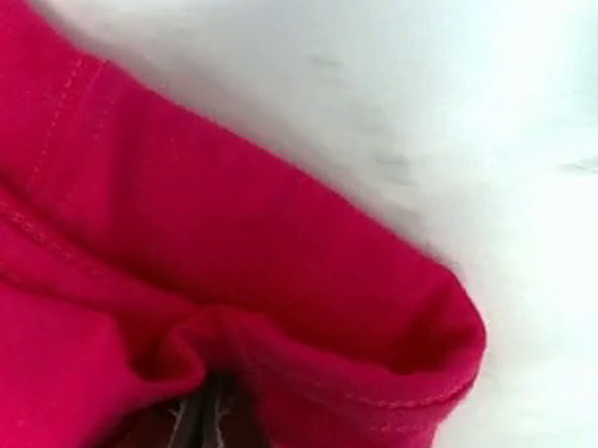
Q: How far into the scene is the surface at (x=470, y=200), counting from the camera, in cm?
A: 13.0 centimetres
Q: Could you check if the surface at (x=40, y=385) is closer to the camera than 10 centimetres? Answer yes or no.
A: no
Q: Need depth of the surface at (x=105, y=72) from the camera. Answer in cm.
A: 12.0 centimetres
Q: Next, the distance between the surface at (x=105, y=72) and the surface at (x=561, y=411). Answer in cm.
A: 10.2 centimetres
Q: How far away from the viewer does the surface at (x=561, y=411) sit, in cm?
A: 14.6 centimetres
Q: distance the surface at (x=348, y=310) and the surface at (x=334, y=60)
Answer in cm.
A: 4.1 centimetres
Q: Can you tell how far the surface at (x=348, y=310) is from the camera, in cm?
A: 13.2 centimetres
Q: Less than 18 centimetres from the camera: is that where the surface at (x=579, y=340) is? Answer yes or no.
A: yes
